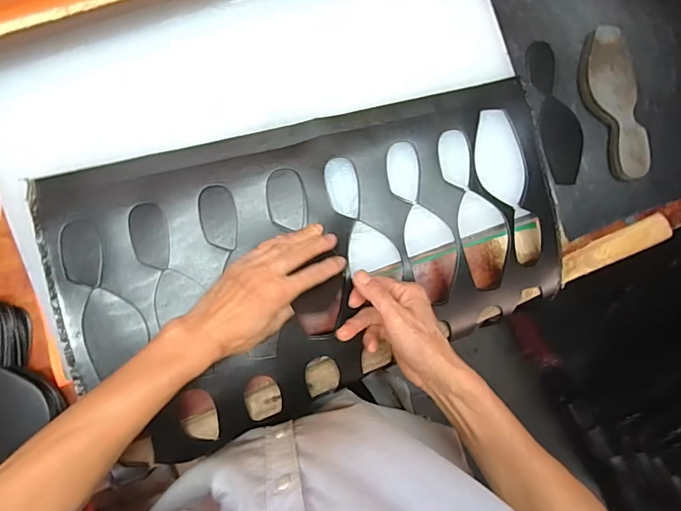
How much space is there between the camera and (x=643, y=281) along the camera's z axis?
1.218 meters

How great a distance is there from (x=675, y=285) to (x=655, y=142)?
791 mm

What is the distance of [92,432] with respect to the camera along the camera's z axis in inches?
13.97

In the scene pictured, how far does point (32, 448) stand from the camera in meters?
0.339

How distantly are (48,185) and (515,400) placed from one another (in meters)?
1.547

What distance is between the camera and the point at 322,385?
52.2cm

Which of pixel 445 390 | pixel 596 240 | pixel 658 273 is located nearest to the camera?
pixel 445 390

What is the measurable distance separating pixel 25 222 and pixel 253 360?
28.0cm

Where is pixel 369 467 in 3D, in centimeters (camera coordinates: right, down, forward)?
(2.3, 16.7, 34.5)

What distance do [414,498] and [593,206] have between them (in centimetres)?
47.4

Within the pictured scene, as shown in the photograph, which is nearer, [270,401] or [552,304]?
[270,401]

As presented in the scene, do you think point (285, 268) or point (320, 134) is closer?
point (285, 268)

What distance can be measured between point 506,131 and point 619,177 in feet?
0.651

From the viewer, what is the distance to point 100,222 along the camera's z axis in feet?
1.544

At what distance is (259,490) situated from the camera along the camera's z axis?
1.133 ft

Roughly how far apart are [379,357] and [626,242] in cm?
36.8

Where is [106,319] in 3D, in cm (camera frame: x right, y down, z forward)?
(-25.1, 6.9, 47.1)

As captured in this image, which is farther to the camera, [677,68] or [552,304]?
[552,304]

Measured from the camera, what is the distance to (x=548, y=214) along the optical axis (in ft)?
1.783

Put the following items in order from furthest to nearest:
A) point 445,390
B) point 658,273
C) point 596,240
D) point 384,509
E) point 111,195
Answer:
point 658,273 → point 596,240 → point 111,195 → point 445,390 → point 384,509

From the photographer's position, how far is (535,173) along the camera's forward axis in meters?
0.542

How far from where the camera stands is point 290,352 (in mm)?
494

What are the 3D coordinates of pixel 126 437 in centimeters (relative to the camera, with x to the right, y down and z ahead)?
(-18.1, 15.4, 37.1)
